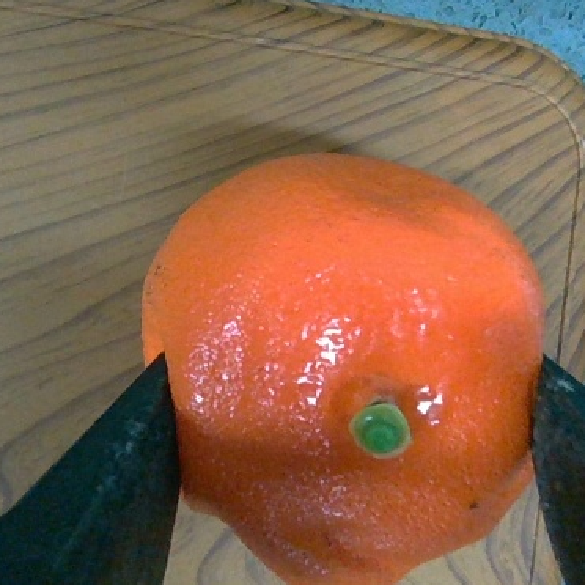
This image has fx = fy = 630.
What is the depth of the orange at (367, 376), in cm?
9.1
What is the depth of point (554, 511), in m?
0.09
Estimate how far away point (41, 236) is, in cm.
13.3
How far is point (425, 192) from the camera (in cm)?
9.8
